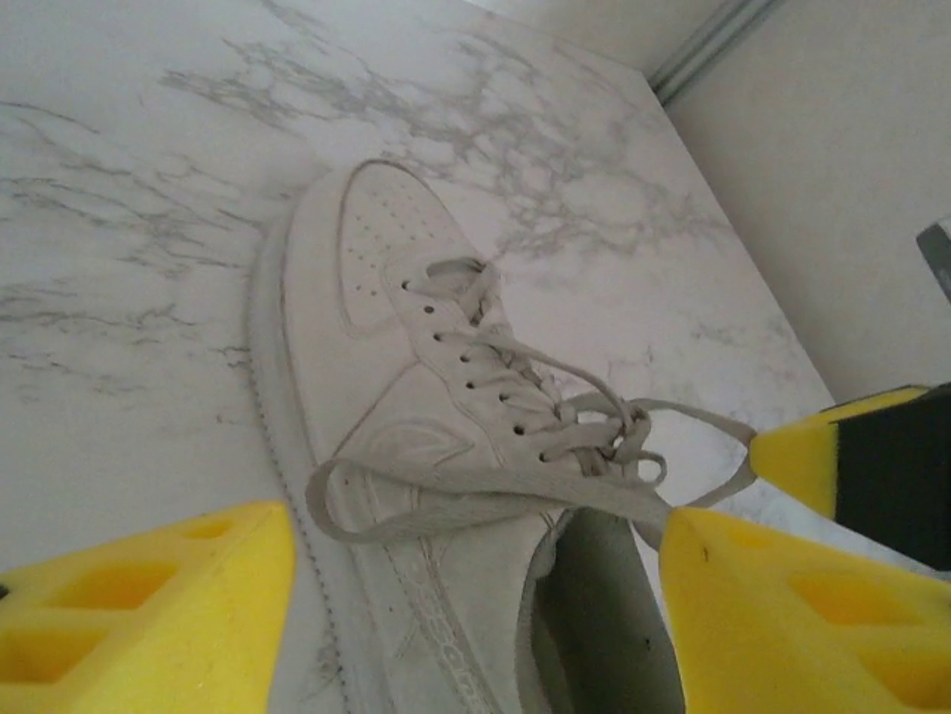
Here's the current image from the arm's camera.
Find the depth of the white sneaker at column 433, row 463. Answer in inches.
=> About 7 in
